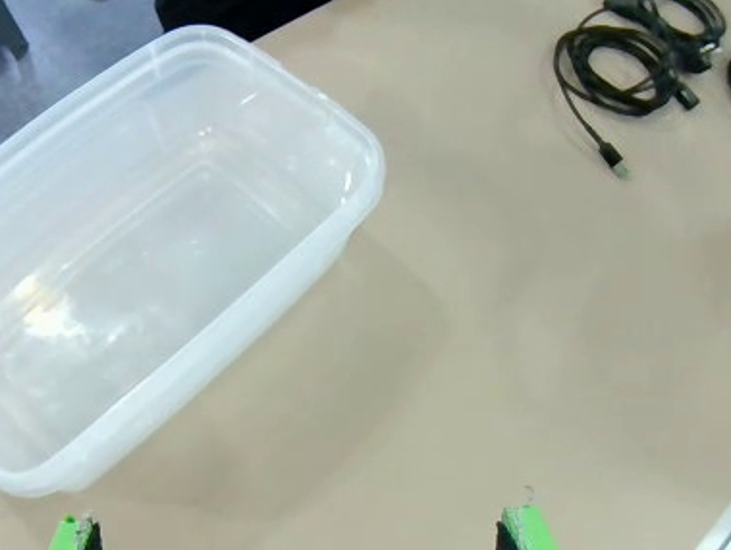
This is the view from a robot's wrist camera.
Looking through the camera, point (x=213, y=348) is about 40.6 cm away.
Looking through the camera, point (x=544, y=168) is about 62.8 cm away.
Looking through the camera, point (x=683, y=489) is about 49.9 cm away.
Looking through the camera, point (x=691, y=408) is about 53.2 cm away.
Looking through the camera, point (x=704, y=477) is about 50.4 cm away.
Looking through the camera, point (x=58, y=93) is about 175.0 cm away.
